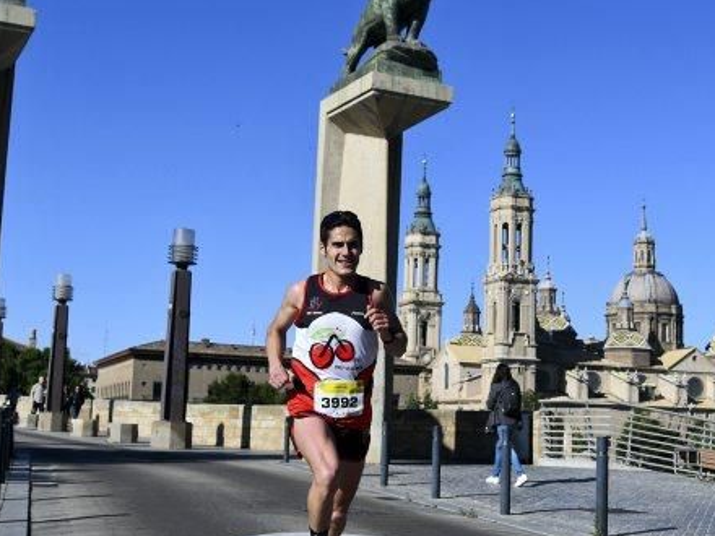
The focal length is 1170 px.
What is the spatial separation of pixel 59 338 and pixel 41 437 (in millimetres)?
6332

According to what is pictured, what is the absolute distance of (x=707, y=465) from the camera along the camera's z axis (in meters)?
20.3

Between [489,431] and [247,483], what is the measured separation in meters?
3.53

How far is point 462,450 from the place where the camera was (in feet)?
78.6

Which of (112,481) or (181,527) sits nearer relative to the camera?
(181,527)

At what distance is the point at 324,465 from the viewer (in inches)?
220

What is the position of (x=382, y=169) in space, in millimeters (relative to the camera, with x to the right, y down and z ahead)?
(481, -1863, 22150)

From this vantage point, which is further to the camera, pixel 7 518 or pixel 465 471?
pixel 465 471

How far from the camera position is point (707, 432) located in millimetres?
22128

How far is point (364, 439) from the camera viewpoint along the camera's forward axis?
233 inches

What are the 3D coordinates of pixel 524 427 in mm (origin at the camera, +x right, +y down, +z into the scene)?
(2768, 2656, 19414)

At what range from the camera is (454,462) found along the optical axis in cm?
2363

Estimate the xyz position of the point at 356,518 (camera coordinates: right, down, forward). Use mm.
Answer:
(-1, 2392, 11302)

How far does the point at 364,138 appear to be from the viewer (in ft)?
73.0

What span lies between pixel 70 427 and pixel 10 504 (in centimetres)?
3552

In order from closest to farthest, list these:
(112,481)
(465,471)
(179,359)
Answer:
1. (112,481)
2. (465,471)
3. (179,359)

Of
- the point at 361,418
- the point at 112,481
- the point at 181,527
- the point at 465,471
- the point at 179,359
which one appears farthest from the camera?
the point at 179,359

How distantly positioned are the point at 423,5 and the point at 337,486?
1721 cm

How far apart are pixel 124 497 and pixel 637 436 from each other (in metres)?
14.0

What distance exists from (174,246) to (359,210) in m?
12.3

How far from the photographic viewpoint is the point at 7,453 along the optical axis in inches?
625

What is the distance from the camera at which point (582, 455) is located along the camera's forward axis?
23959 mm

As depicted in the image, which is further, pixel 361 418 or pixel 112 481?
pixel 112 481
